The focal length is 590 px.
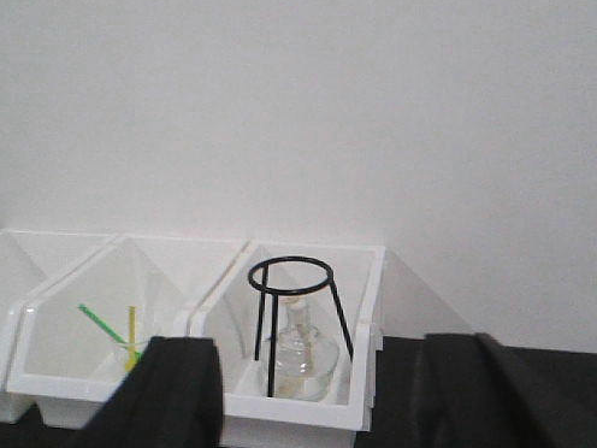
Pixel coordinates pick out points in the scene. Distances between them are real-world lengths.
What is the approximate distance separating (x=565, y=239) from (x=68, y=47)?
57.5 centimetres

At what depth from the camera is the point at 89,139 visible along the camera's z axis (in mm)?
694

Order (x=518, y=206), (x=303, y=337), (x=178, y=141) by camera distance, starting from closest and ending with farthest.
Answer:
(x=303, y=337), (x=518, y=206), (x=178, y=141)

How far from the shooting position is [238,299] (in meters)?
0.614

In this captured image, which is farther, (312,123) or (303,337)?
(312,123)

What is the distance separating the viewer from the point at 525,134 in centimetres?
59.5

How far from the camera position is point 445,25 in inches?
22.63

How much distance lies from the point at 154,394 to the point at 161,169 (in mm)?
619

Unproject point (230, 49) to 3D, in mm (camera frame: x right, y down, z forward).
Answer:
(-72, -183, 625)

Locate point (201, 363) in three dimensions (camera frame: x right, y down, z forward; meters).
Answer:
(-0.017, 0.024, 0.102)

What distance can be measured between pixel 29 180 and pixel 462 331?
550 mm

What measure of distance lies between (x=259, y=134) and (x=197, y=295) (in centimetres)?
19.5

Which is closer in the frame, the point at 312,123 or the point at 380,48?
the point at 380,48

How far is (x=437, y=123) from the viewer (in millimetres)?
609

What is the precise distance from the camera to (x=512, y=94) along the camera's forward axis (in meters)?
0.584

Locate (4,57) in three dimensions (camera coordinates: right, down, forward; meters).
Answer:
(-0.330, -0.188, 0.679)

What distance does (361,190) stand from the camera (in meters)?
0.650

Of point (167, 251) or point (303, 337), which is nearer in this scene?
point (303, 337)

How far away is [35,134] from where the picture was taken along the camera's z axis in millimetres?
705

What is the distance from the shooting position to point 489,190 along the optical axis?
62.2 centimetres

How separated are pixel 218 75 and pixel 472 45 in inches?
10.38

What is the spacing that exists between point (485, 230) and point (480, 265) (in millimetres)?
41

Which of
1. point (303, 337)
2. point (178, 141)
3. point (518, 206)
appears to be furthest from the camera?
point (178, 141)
